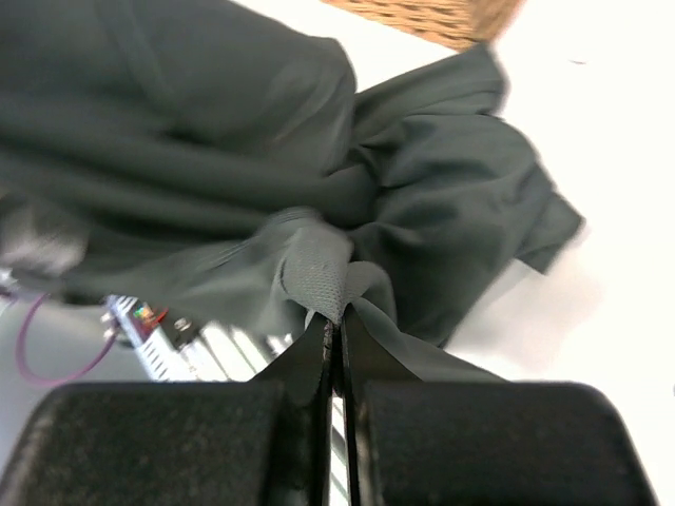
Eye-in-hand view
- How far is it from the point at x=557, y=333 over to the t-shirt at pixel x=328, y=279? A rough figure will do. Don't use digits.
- twenty-four centimetres
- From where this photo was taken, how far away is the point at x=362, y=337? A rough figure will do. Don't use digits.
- eleven centimetres
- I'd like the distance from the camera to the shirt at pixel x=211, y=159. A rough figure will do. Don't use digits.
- twenty-three centimetres
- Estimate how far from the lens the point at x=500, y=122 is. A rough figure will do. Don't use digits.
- thirty-four centimetres
